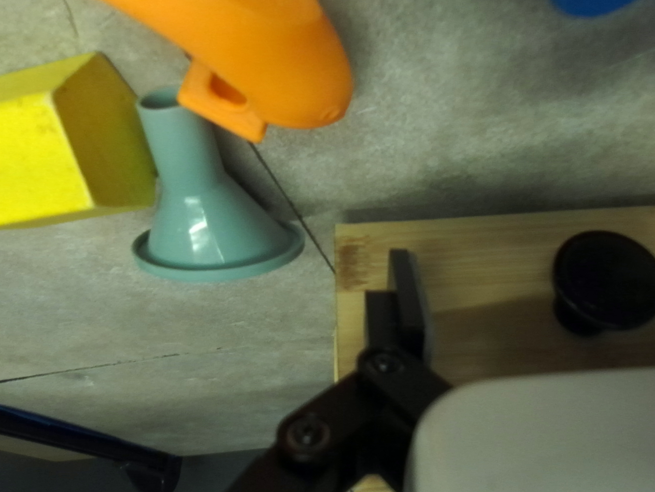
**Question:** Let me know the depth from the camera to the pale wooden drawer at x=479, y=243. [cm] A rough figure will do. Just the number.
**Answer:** 18

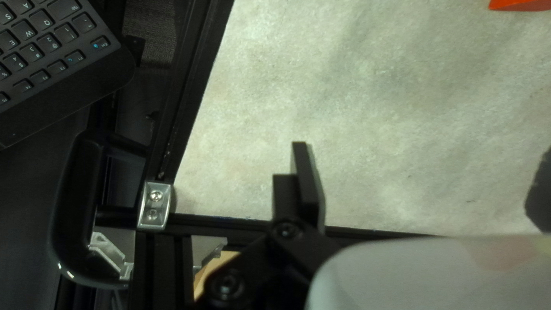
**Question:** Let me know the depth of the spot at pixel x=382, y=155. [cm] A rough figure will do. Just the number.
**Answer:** 31

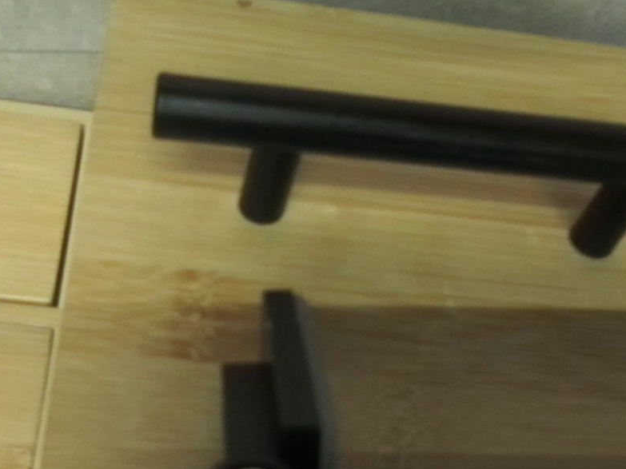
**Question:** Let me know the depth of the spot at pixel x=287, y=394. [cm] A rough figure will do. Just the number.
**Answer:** 12

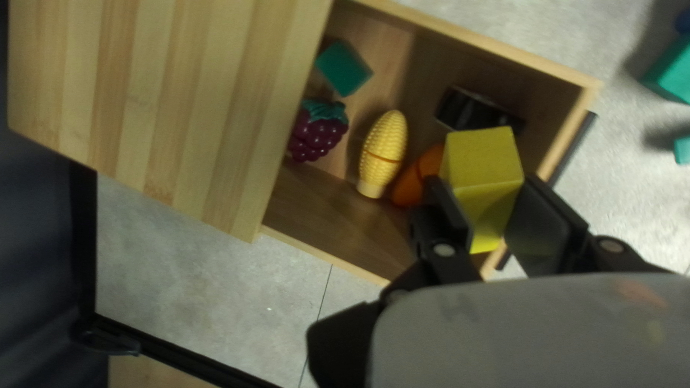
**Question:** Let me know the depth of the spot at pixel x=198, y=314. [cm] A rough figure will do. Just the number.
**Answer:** 49

